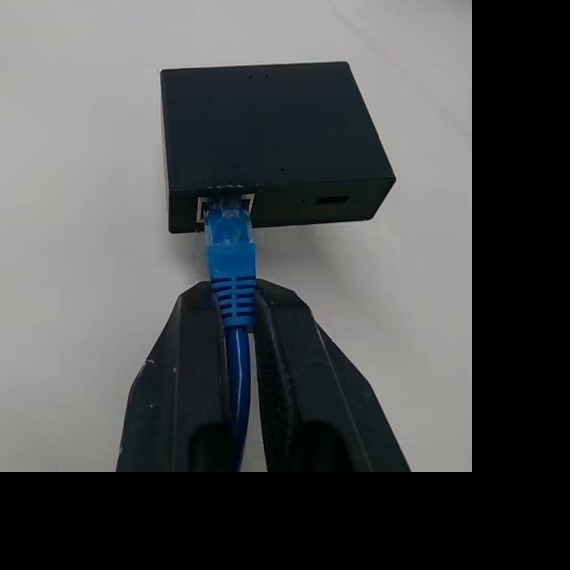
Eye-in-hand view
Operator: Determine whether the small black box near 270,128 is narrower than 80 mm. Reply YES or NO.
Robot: YES
